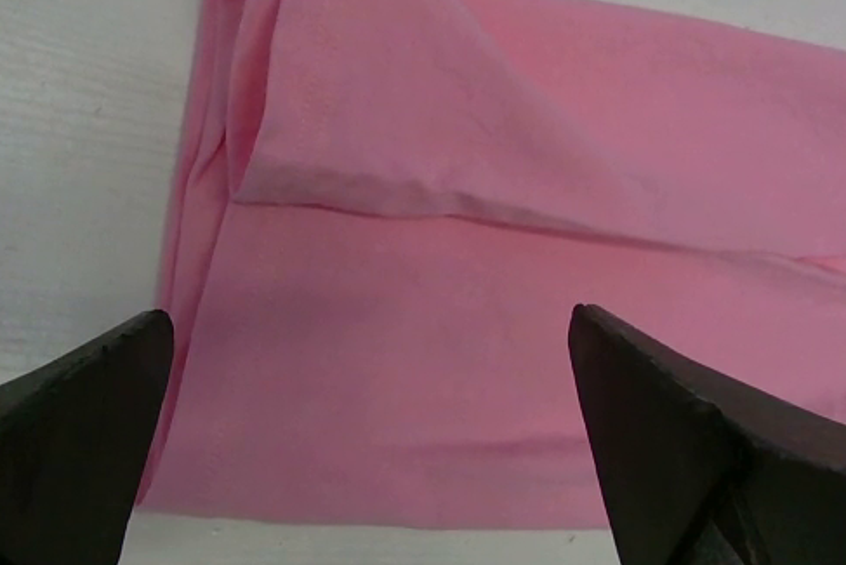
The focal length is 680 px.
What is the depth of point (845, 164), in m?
0.317
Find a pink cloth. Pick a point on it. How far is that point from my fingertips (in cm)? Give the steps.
Where the fingertips would meet: at (371, 317), depth ≈ 14.8 cm
Pink cloth: at (429, 160), depth ≈ 21.8 cm
Ahead = object depth - fingertip depth = 21.8 - 14.8 = 7.0 cm
Right of the fingertips ≈ 1.5 cm
Down from the fingertips ≈ -3.9 cm
Total distance = sqrt(ahead^2 + right^2 + down^2) = sqrt(7.0^2 + 1.5^2 + (-3.9)^2) = 8.2 cm
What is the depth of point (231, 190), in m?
0.210
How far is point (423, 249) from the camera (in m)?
0.242
